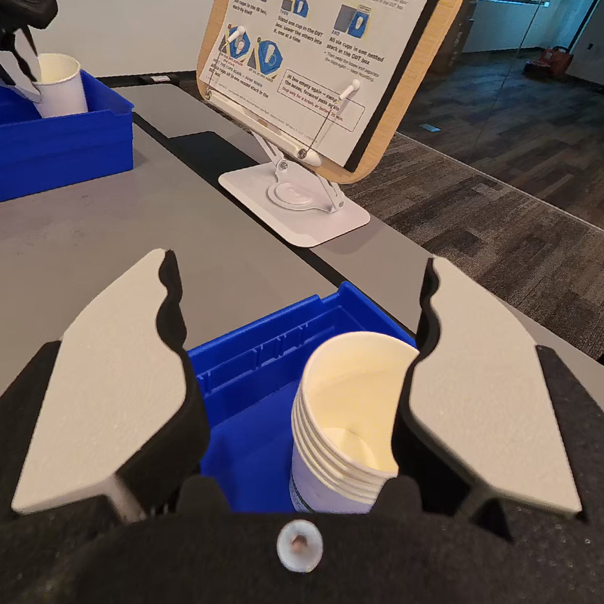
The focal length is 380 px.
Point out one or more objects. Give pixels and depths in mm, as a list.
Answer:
- wooden-backed white stand (340, 25): 388 mm
- grey table (21, 270): 425 mm

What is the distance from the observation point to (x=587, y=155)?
10.737ft

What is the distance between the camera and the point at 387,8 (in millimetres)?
355

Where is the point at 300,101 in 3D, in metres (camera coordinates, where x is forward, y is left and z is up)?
(0.431, 0.001, 0.236)

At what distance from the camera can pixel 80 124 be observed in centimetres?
49.9

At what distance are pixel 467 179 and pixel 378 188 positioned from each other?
0.745 metres

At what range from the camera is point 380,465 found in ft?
0.859

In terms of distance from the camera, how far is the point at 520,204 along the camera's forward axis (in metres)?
2.364

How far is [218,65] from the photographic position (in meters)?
0.501

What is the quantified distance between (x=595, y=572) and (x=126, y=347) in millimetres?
87

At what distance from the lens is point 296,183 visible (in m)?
0.629

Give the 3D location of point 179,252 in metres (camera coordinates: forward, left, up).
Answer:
(0.487, 0.158, 0.066)

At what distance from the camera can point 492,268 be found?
1.824 metres
